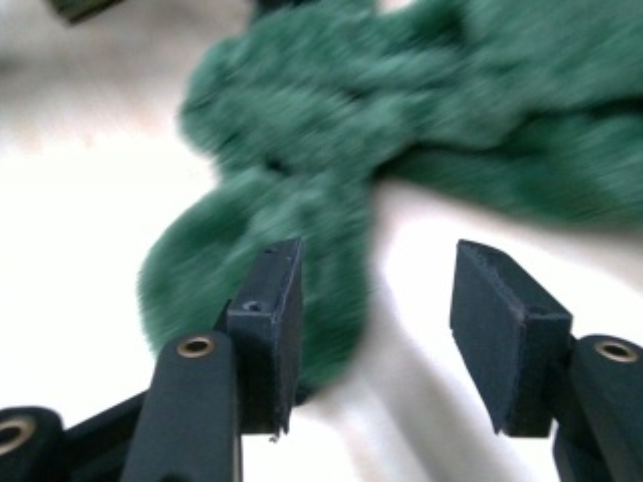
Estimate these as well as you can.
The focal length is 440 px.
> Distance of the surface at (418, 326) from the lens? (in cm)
Approximately 13.9 cm.
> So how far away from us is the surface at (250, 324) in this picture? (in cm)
I'd estimate 7.0 cm.
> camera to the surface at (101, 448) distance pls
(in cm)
Depth: 6.3 cm.
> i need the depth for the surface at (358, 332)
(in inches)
Looks like 5.5 in.
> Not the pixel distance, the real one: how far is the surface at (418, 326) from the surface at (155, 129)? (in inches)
Straight line: 6.2 in.
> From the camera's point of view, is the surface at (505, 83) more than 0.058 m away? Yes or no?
yes
